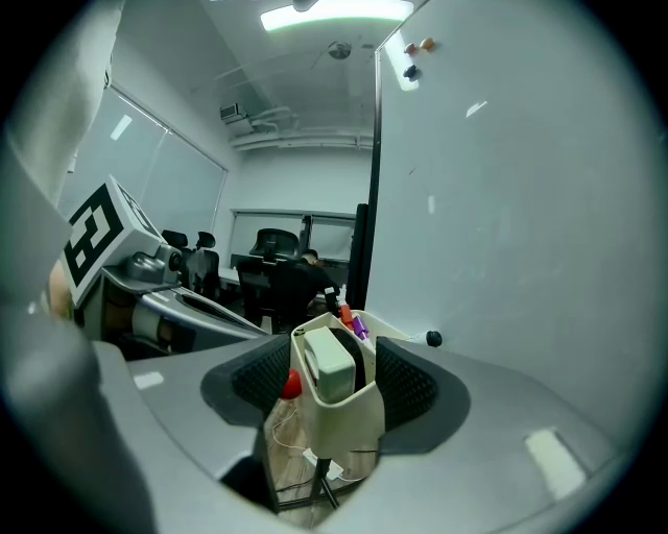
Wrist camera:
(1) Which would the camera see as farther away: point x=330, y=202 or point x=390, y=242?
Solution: Point x=330, y=202
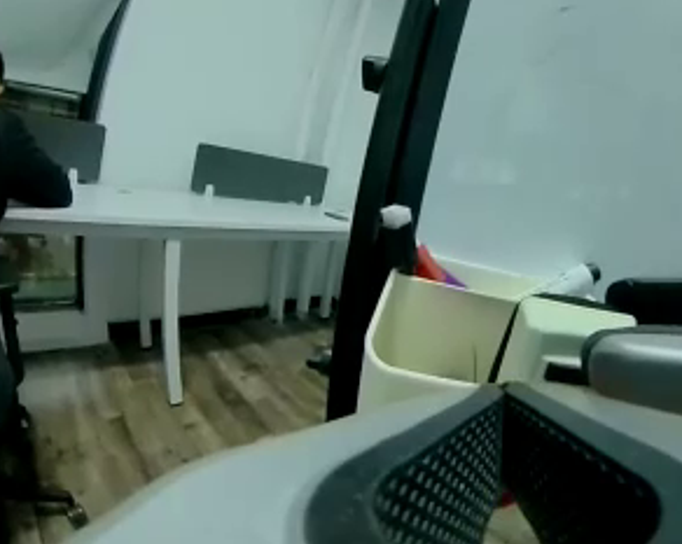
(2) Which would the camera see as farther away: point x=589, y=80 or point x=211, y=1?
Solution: Point x=211, y=1
